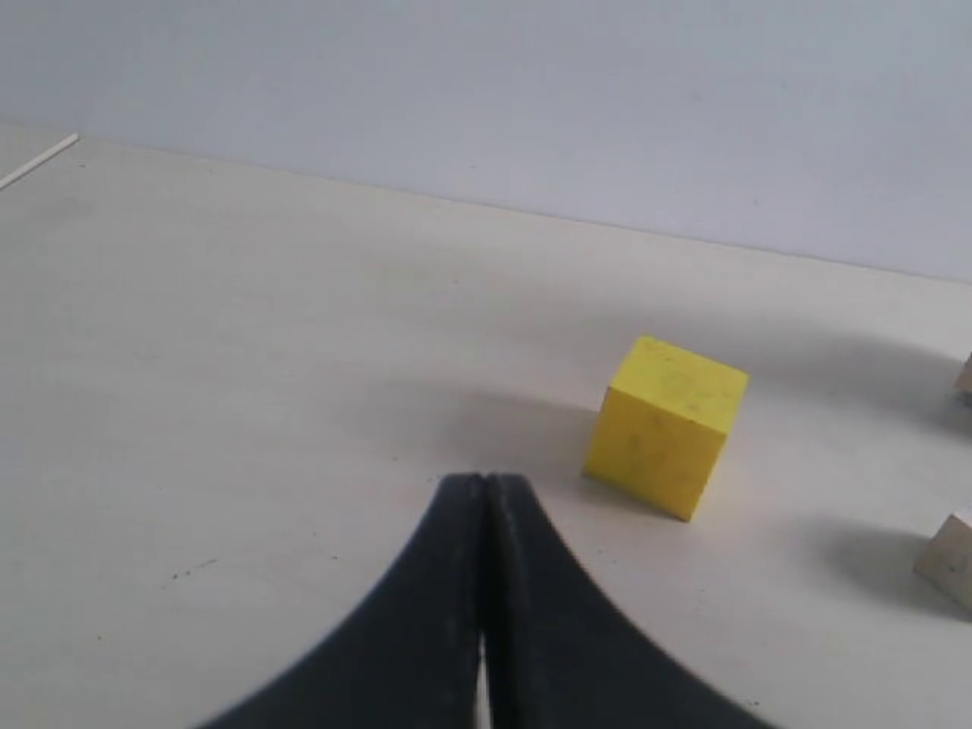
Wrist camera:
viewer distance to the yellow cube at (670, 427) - 36.2 centimetres
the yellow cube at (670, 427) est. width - 6.0 centimetres
